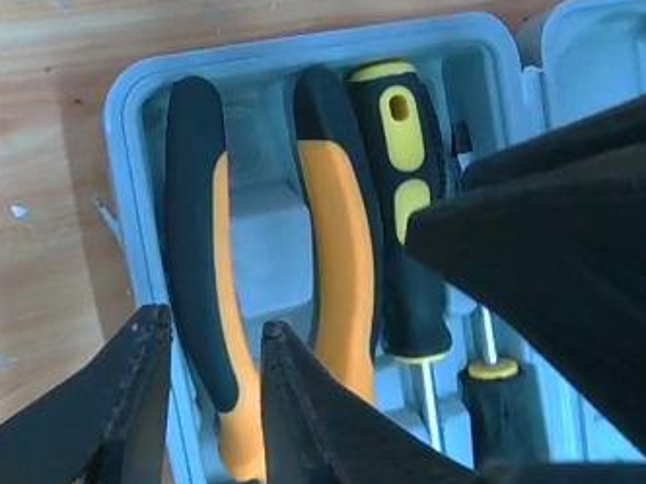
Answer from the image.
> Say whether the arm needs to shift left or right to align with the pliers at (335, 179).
right
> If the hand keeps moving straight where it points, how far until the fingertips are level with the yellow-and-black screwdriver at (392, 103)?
around 77 mm
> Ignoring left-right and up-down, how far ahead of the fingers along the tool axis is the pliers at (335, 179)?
around 55 mm
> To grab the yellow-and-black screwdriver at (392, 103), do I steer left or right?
right
